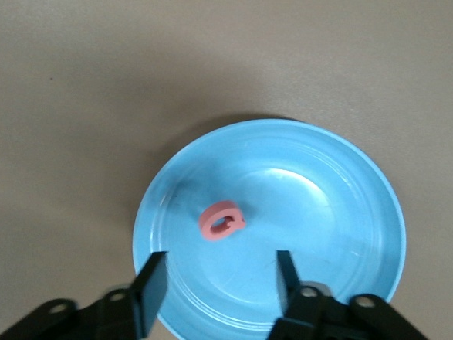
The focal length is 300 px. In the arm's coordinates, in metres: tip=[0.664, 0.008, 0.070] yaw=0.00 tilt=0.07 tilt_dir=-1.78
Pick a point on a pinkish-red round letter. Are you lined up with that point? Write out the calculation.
Pinkish-red round letter: pixel (221, 221)
Going straight down, the gripper lands at: (226, 220)
Error right in the picture ≈ -0.004 m
Error up in the picture ≈ -0.003 m
Picture right, in the arm's axes = (cos(yaw), sin(yaw)) = (cos(0.00), sin(0.00)) = (1.000, 0.000)
Picture up, in the arm's axes = (-sin(yaw), cos(yaw)) = (0.000, 1.000)
Move = error right * picture right + error up * picture up = -0.004 * (1.000, 0.000) + (-0.003) * (0.000, 1.000) = (-0.004, -0.003) m
New position = tip + move = (0.664, 0.008) + (-0.004, -0.003) = (0.660, 0.005) m
Length of the move = sqrt((-0.004)^2 + (-0.003)^2) = 0.005 m
Lined up (within 0.02 m)? 0.005 < 0.02, so yes
